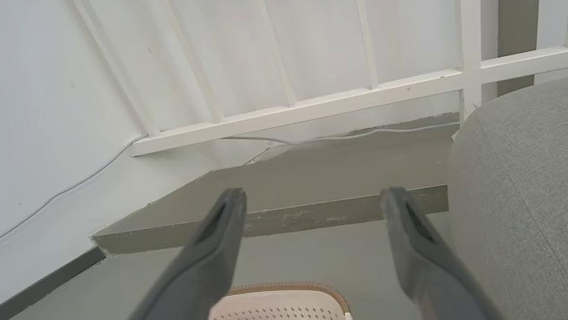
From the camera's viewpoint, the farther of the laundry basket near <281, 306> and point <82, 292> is point <82, 292>.
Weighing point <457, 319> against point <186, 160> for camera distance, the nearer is point <457, 319>.
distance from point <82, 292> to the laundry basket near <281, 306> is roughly 63.7 cm
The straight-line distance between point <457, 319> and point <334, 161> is 87.9 cm.
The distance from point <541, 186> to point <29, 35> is 98.8 cm.
